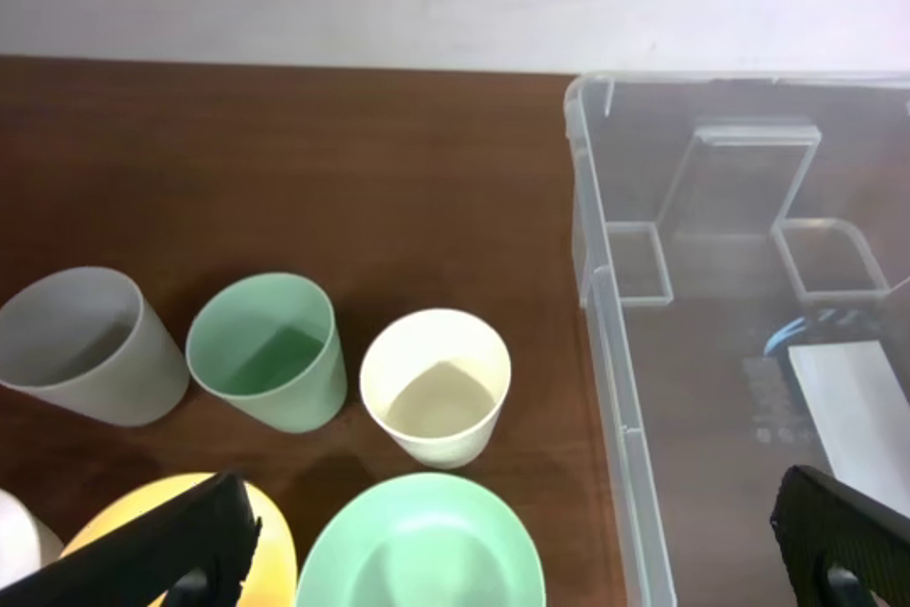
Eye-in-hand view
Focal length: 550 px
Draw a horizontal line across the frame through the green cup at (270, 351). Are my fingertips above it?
No.
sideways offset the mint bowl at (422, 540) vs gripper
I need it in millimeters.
The off-center distance of the mint bowl at (422, 540) from the gripper centerline is 56 millimeters left.
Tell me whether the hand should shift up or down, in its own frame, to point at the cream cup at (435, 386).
In gripper coordinates, the vertical direction toward the cream cup at (435, 386) is down.
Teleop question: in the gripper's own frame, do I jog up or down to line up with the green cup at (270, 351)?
To aim directly at the green cup at (270, 351), the end effector must shift, in its own frame, down.
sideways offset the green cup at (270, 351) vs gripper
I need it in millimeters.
The off-center distance of the green cup at (270, 351) from the gripper centerline is 163 millimeters left.
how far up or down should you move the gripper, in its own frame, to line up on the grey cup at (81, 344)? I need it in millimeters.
The gripper's vertical error to the grey cup at (81, 344), expressed in its own frame, is 98 millimeters down.
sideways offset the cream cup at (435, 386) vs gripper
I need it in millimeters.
The off-center distance of the cream cup at (435, 386) from the gripper centerline is 55 millimeters left.
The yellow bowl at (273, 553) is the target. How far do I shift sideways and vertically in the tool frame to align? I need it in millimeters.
The alignment correction needed for the yellow bowl at (273, 553) in the gripper frame is 133 millimeters left and 179 millimeters down.
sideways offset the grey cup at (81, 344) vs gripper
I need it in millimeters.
The off-center distance of the grey cup at (81, 344) from the gripper centerline is 272 millimeters left.
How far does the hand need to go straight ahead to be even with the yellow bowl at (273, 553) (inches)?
For the fingertips to be even with the yellow bowl at (273, 553), the arm must advance 5.3 inches.
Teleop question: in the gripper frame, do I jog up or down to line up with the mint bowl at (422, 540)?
To aim directly at the mint bowl at (422, 540), the end effector must shift, in its own frame, down.
